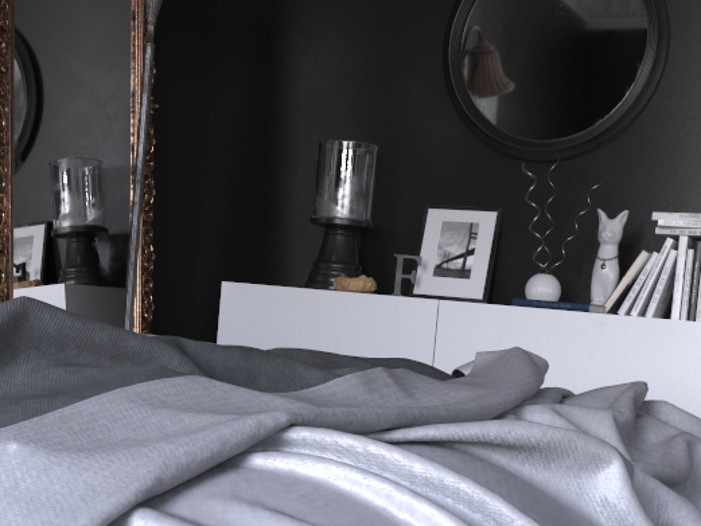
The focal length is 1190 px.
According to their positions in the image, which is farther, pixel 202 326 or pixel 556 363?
pixel 202 326

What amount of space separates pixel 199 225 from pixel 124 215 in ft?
2.49

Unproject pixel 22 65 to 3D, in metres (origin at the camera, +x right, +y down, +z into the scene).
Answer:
(-1.17, -0.70, 4.31)

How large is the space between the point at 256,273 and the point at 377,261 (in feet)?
1.98

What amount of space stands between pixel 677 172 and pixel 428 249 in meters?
1.04

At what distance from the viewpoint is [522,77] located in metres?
4.94

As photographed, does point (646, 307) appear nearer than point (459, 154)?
Yes

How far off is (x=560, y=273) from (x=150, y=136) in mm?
1776

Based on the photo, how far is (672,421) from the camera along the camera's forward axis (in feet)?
7.94

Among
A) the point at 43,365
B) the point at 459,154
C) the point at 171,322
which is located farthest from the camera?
the point at 171,322

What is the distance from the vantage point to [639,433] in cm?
226

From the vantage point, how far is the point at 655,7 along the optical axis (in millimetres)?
4705

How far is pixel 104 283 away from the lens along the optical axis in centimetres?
470

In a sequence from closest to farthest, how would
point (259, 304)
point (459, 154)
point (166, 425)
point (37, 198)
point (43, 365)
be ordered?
point (166, 425), point (43, 365), point (37, 198), point (259, 304), point (459, 154)

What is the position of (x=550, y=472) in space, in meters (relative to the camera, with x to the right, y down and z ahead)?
(0.28, 0.29, 1.64)

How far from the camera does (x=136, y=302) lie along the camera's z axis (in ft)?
16.0

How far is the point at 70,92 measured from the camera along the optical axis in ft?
14.9

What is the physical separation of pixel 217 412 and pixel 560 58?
3775 mm

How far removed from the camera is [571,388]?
4.13 m

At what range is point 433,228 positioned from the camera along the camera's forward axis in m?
5.04

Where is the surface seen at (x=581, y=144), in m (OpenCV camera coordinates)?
(0.91, -0.46, 4.79)

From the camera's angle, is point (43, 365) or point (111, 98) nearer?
point (43, 365)

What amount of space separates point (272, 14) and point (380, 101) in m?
0.69
